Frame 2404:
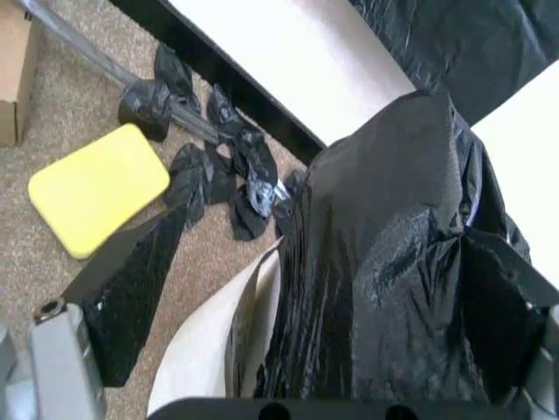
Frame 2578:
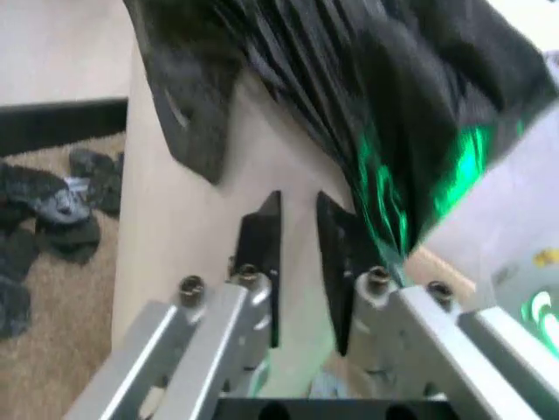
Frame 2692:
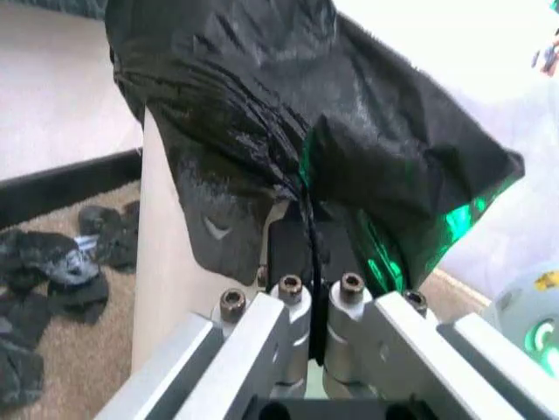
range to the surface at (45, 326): 12.5in
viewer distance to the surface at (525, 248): 26.8in
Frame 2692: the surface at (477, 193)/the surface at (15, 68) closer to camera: The surface at (477, 193)
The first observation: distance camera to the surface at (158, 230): 4.0in
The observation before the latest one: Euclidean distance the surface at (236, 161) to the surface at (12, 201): 14.1in
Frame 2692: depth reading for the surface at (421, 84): 5.0in
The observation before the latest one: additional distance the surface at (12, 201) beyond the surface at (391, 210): 8.2in
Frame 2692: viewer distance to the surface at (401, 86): 5.1in
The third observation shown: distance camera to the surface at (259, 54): 5.0in
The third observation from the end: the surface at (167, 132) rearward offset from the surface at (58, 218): 4.3in
